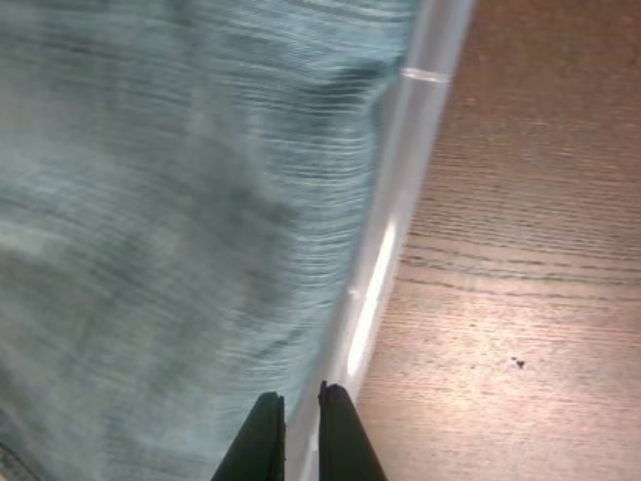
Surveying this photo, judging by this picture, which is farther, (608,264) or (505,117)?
(608,264)

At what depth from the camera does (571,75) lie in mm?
228

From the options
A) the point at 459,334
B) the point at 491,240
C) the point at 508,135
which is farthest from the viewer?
the point at 459,334

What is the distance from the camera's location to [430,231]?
0.259 metres

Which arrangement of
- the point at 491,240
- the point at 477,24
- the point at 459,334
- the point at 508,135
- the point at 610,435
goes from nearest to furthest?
the point at 477,24
the point at 508,135
the point at 491,240
the point at 459,334
the point at 610,435

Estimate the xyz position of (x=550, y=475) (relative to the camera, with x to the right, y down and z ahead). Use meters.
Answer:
(0.154, 0.158, 0.338)

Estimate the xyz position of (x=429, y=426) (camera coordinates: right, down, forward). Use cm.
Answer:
(6.9, 11.9, 31.6)

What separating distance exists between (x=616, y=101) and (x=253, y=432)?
23.5 cm

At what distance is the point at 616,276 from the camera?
274mm

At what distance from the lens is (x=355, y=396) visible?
0.304 meters

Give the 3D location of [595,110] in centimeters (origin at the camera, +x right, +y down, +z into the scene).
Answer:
(12.8, -6.1, 23.5)

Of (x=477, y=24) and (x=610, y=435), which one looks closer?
(x=477, y=24)

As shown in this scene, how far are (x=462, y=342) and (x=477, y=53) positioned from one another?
6.23 inches

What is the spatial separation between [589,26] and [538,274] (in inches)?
4.87

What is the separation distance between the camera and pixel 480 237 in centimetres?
26.1

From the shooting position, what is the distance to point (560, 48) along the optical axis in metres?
0.224

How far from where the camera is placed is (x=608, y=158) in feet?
0.805

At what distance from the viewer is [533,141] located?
24.1cm

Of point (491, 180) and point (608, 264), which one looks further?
point (608, 264)

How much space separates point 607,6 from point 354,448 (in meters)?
0.229

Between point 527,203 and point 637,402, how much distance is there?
15.9cm

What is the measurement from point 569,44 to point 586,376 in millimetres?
192

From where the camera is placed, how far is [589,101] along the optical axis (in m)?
0.234
